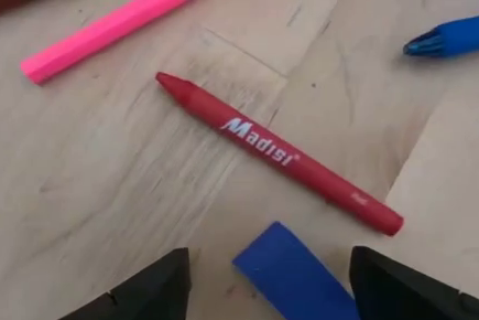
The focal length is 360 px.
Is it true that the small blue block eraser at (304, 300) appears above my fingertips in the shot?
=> No.
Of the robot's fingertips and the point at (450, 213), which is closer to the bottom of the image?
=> The robot's fingertips are closer to the bottom edge than the point at (450, 213).
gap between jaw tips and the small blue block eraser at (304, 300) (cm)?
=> Roughly 1.5 cm.
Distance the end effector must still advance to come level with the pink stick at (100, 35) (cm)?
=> The pink stick at (100, 35) is 2.0 cm ahead.
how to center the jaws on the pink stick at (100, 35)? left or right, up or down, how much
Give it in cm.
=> 5.1 cm to the left and 6.5 cm up to line up with the pink stick at (100, 35).
